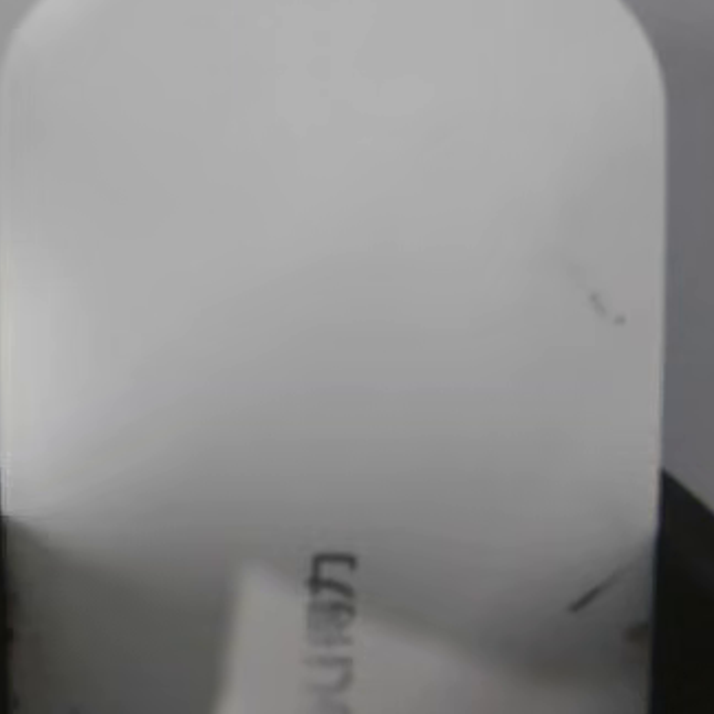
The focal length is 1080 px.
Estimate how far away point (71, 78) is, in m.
0.097
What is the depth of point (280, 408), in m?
0.098
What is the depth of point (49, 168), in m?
0.097
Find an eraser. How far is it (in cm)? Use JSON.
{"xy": [331, 305], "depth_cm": 9.7}
